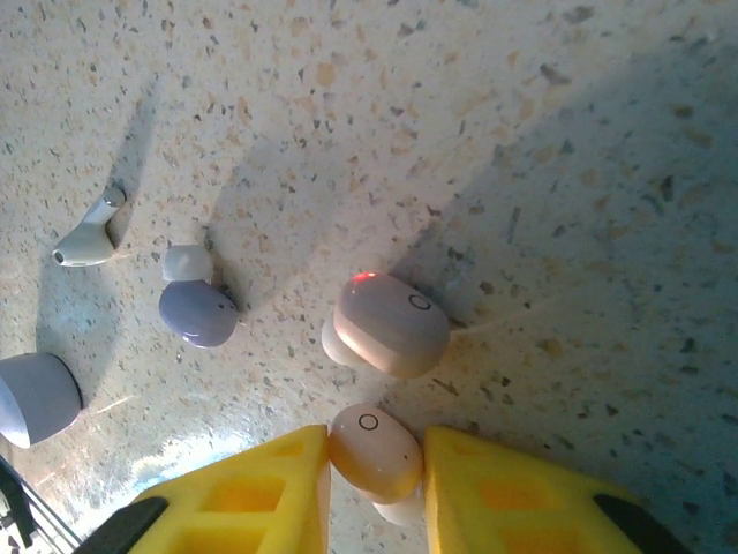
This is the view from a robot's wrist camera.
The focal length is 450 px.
The earbud seen at (375, 448) sits 3.4 in from the camera.
The earbud seen at (375, 448) and pixel (299, 176) sit about 2.2 in from each other.
From the viewpoint, pixel (113, 313) is farther than pixel (205, 157) by approximately 2.2 in.
Between pixel (471, 471) and pixel (299, 176), the lens is nearest to pixel (471, 471).
The range from the camera to pixel (332, 146) is 3.4 in.
Pixel (300, 113) sits 3.5 in from the camera.
The distance from pixel (205, 157) to pixel (46, 36) is 3.0 in.
